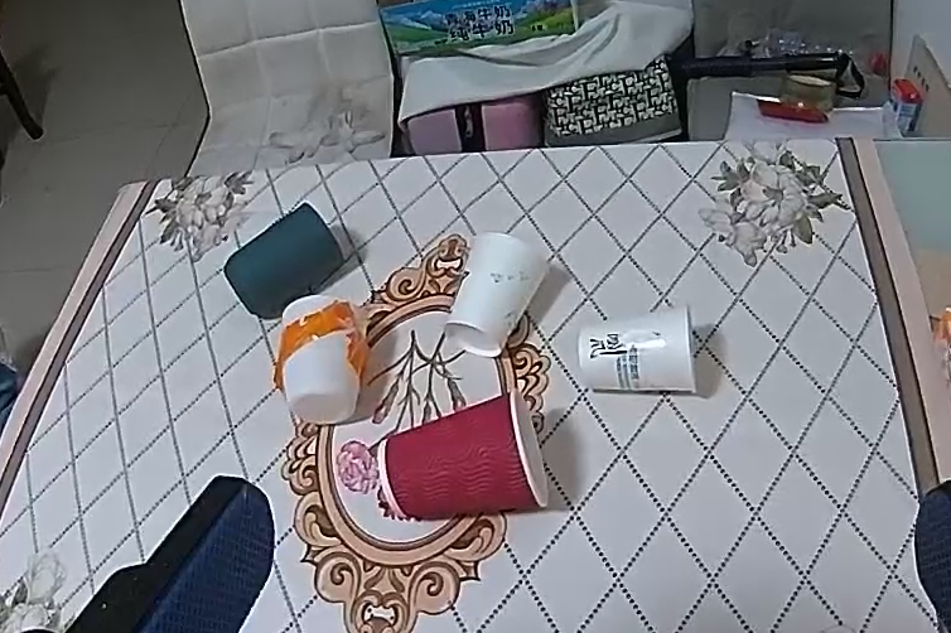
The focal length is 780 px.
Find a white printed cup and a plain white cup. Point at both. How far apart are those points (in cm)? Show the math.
White printed cup: at (637, 348), depth ≈ 60.1 cm
Plain white cup: at (495, 291), depth ≈ 65.3 cm
Gap in the image plane ≈ 12.4 cm
Depth gap = 65.3 - 60.1 = 5.2 cm
Total distance = sqrt(gap in the image plane^2 + depth gap^2) = sqrt(12.4^2 + 5.2^2) = 13.4 cm
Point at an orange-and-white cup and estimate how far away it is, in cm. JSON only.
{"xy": [322, 367], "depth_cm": 60.1}
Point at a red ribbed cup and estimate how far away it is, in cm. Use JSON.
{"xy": [463, 455], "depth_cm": 53.1}
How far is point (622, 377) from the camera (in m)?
0.611
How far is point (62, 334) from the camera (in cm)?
71.0
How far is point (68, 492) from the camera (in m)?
0.582
